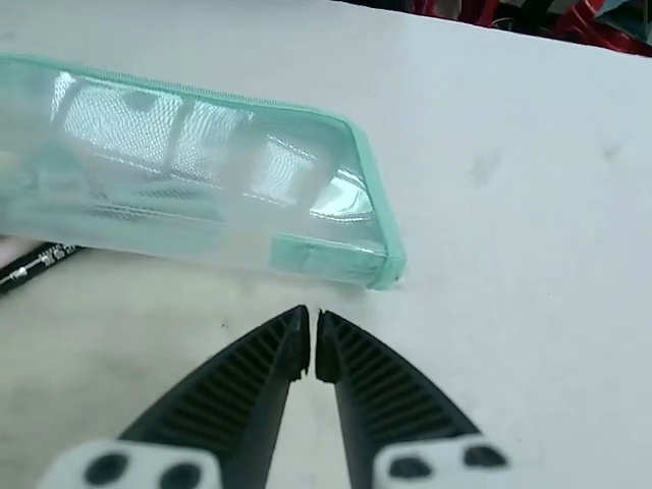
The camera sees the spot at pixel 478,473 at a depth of 2.8 inches.
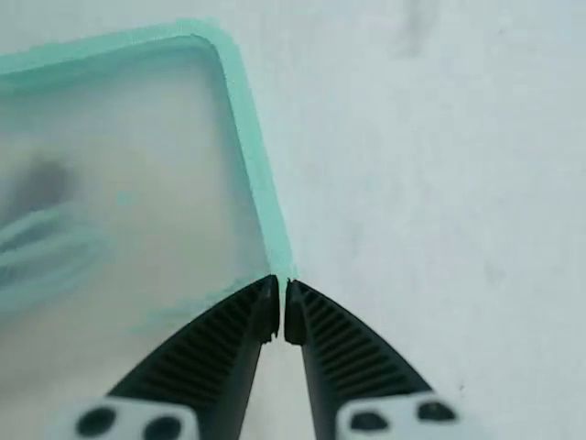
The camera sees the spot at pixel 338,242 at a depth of 7.7 inches.
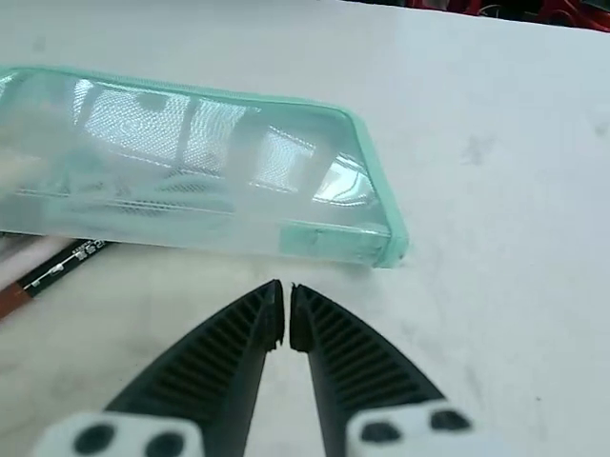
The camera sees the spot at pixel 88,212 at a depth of 8.4 inches.
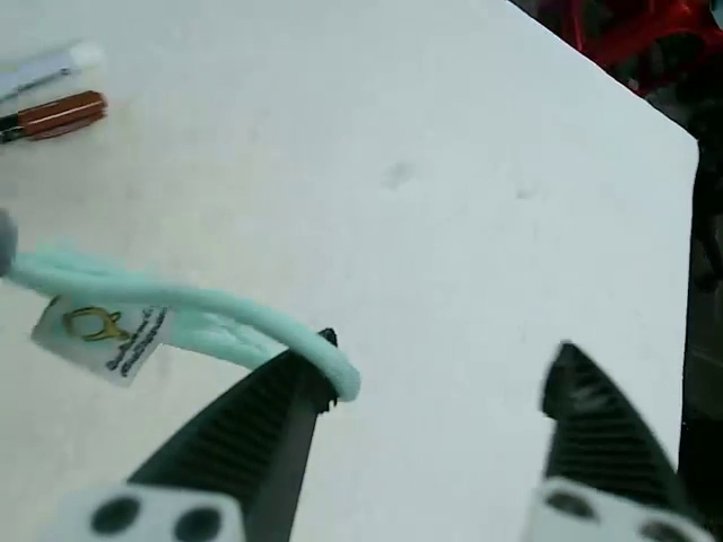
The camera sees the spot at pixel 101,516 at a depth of 2.8 inches.
